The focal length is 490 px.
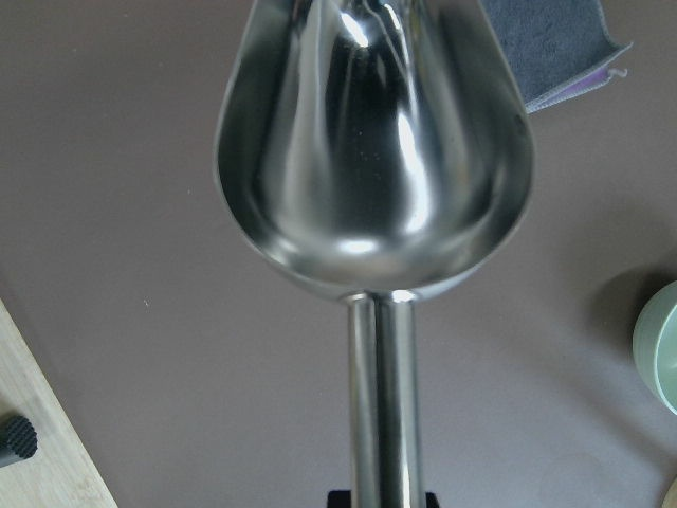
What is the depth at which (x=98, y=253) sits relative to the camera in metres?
0.367

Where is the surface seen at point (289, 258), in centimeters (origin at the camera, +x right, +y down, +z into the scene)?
(-1.3, 0.2, 12.4)

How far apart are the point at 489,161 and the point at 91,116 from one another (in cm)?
31.9

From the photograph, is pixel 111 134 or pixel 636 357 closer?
pixel 111 134

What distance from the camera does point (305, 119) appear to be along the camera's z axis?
0.129 meters

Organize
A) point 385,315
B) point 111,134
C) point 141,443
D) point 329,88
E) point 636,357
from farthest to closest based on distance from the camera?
point 636,357 → point 141,443 → point 111,134 → point 329,88 → point 385,315

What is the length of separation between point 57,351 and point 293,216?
1.082ft

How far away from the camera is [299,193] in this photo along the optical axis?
4.97 inches

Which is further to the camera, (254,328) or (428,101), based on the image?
(254,328)

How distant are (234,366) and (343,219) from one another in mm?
305

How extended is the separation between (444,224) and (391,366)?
0.135 ft

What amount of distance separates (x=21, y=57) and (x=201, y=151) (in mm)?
136

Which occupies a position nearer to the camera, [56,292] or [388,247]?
[388,247]

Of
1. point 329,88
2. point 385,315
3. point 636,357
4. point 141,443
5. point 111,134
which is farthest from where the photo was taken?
point 636,357

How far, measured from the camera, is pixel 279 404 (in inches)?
16.06

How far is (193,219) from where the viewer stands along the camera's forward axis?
1.232 ft

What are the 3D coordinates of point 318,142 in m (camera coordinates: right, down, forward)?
(-0.005, -0.029, 0.127)

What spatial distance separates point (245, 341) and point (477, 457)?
239 millimetres

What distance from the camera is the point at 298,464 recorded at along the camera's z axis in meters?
0.418

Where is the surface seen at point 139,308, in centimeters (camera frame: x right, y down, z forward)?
(-15.5, 4.3, 37.8)

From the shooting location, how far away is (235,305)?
0.390m

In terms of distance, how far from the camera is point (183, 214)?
1.227 feet

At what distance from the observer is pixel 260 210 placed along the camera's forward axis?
0.130m
